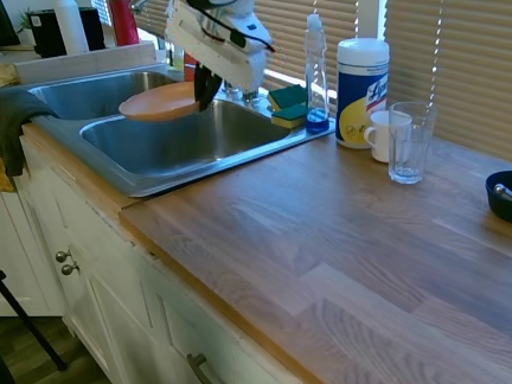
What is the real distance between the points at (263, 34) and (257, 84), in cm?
8.2
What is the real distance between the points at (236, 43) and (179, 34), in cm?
13.9
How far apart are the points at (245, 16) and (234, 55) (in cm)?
6.9
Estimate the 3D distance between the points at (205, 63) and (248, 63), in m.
0.10
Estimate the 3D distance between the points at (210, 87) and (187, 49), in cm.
7.4
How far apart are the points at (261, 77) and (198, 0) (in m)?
0.18
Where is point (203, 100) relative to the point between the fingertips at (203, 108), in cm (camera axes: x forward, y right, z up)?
-2.6, 0.7, 1.0
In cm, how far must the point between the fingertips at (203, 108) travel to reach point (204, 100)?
3.0
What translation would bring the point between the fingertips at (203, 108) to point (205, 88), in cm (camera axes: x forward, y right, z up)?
-4.2, 1.5, 2.8
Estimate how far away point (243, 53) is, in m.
0.77
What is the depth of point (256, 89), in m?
0.81
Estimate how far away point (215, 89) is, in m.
0.87
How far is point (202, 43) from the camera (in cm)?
81.2
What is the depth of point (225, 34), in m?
0.76
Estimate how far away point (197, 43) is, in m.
0.82
